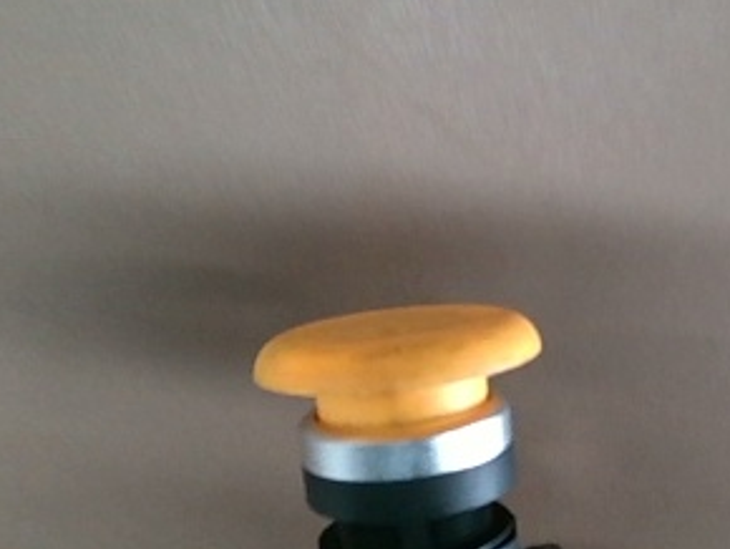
Query: distance camera pixel [172, 479]
Result: 19.1 centimetres from the camera.
Query: Work out how far pixel [454, 509] is from the camera's viewpoint.
Result: Maybe 12.8 centimetres.
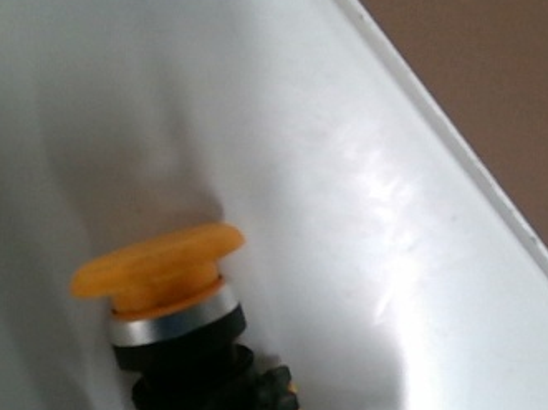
Query: distance camera pixel [442, 390]
Result: 16.8 centimetres from the camera.
Query: Work out how far pixel [297, 285] is from the camera's viewpoint.
Result: Maybe 16.4 centimetres.
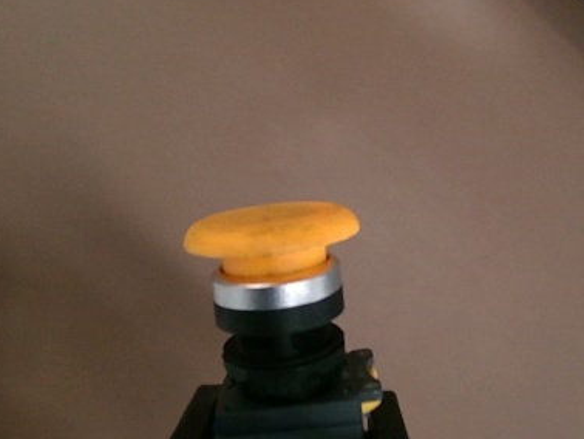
Query: distance camera pixel [552, 82]
Result: 50.4 centimetres from the camera.
Query: Work out how far pixel [98, 195] is from the camera's viewpoint.
Result: Maybe 49.0 centimetres.
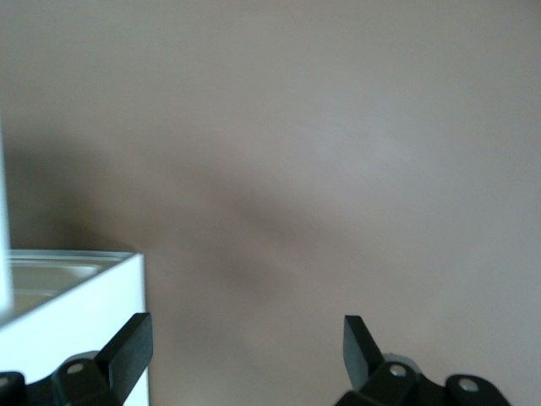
Query: distance camera pixel [196, 15]
Result: 42.9 centimetres from the camera.
Query: Work out how far pixel [299, 57] is from the camera's viewpoint.
Result: Maybe 42.3 centimetres.
